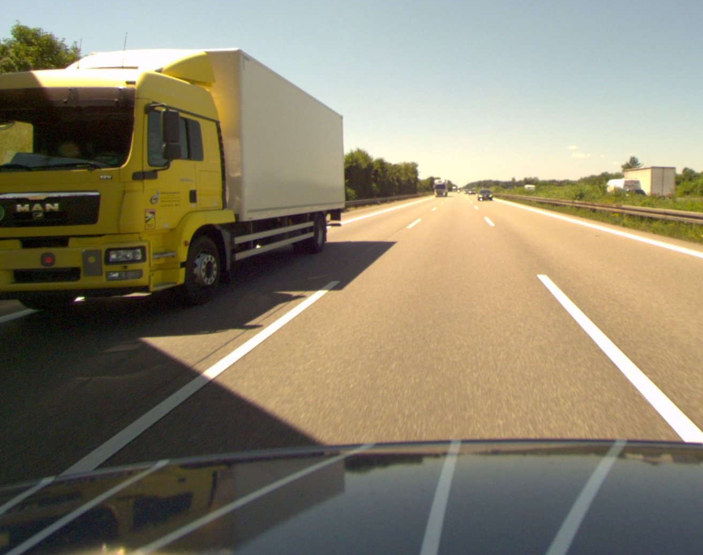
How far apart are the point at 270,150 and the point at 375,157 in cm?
5870

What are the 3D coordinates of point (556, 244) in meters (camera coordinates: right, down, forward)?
(5.63, -0.82, 12.65)

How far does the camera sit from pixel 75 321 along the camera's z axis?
787cm

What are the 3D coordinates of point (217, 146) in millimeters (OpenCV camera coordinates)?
(-2030, -2087, 8034)

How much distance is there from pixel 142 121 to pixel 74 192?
111 centimetres

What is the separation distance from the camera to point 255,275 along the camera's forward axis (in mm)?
10766

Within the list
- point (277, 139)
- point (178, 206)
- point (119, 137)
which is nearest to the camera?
point (178, 206)

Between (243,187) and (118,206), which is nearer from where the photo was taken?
(118,206)

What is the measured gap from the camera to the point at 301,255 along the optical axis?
13.1 meters

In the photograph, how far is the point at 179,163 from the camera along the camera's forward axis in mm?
6405

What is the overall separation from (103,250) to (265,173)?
3522 mm

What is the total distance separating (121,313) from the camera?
8.15 metres

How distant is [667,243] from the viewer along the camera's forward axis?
11.6 m

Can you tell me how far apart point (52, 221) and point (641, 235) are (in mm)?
14117

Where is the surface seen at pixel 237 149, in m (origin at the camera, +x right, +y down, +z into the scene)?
(-1.84, -2.17, 8.54)

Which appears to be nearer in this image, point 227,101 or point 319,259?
point 227,101

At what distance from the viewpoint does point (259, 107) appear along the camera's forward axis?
9.08 meters

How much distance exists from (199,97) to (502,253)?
7397mm

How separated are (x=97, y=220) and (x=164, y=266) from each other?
3.00 feet

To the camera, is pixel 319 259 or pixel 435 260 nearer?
pixel 435 260

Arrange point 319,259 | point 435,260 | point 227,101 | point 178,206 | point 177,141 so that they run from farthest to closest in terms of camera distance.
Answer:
point 319,259
point 435,260
point 227,101
point 178,206
point 177,141

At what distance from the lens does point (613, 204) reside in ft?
60.7

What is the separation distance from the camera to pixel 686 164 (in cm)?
4056
